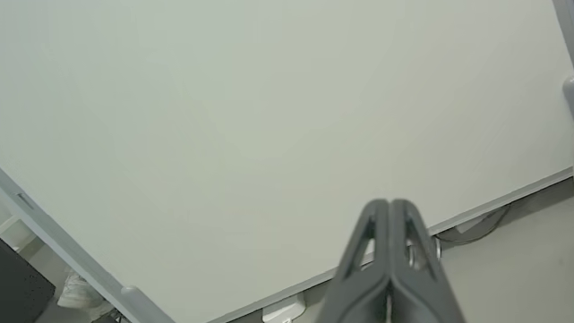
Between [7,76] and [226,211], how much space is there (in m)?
0.405

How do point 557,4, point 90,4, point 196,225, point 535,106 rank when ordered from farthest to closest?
1. point 196,225
2. point 90,4
3. point 535,106
4. point 557,4

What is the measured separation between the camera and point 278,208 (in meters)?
0.848

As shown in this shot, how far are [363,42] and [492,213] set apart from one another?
44.4cm

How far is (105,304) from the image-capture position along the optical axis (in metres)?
1.560

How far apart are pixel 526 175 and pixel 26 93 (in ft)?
2.818

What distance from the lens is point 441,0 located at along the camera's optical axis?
2.059 ft

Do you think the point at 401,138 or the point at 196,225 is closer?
the point at 401,138

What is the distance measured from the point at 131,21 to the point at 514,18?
0.576m

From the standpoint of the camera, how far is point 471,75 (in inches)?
26.18

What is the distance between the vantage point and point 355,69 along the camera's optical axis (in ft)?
2.295

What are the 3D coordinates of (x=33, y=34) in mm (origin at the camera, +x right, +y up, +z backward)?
(-380, 192, -779)

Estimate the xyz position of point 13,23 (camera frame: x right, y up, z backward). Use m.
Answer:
(-0.406, 0.207, -0.776)

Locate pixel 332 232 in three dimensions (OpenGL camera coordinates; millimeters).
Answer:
(86, -138, -853)

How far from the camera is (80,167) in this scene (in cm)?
88.2

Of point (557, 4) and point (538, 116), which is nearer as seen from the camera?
point (557, 4)

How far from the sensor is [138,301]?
101.2cm

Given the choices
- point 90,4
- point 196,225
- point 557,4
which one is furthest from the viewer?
point 196,225

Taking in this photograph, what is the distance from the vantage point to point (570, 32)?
606 mm

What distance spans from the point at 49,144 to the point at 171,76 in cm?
27.1

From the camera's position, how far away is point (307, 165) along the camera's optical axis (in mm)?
794

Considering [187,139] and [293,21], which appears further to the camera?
[187,139]

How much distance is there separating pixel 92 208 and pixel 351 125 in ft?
1.713
